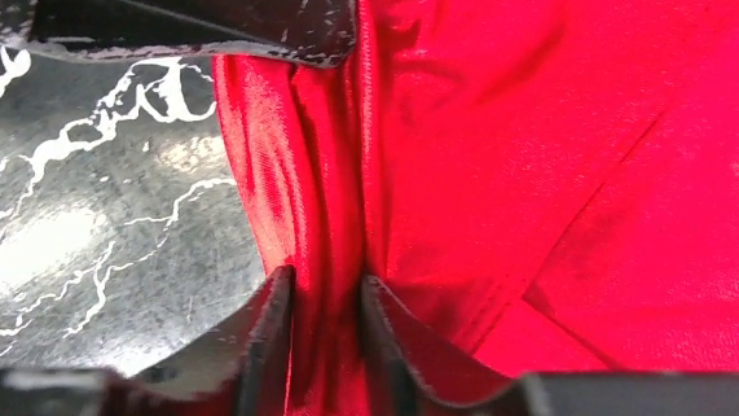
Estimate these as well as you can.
Operator: gripper to the cloth at [519, 152]: go left or go right?
[a] right
[b] left
Robot: a
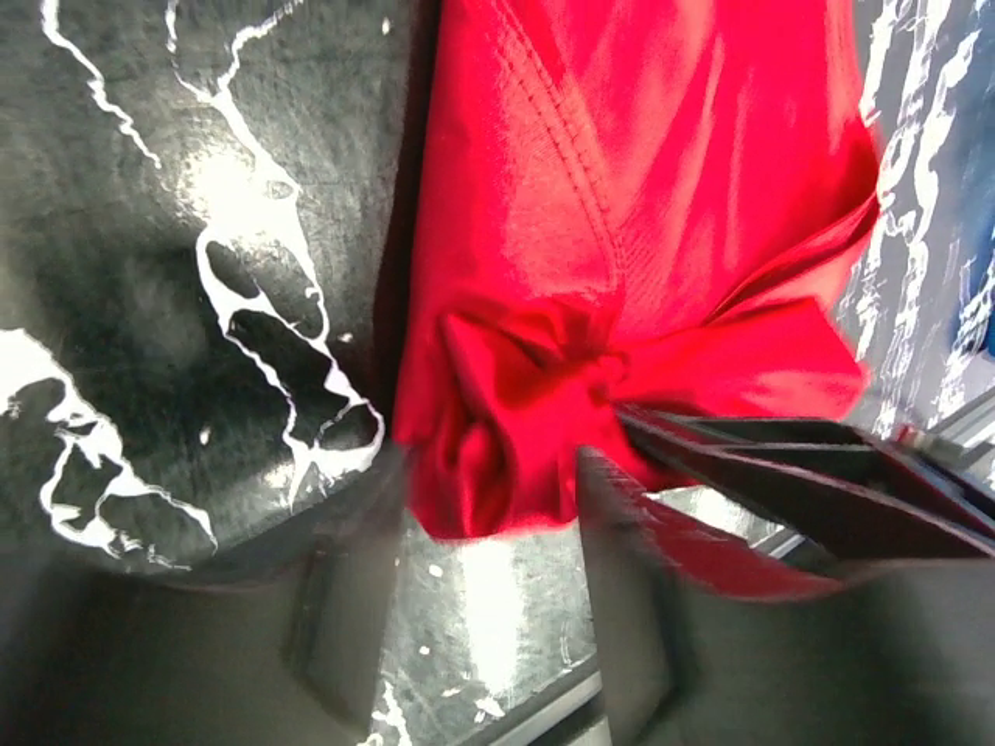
Operator: gripper to the cloth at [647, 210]: go left or go right?
[a] right
[b] left
Robot: a
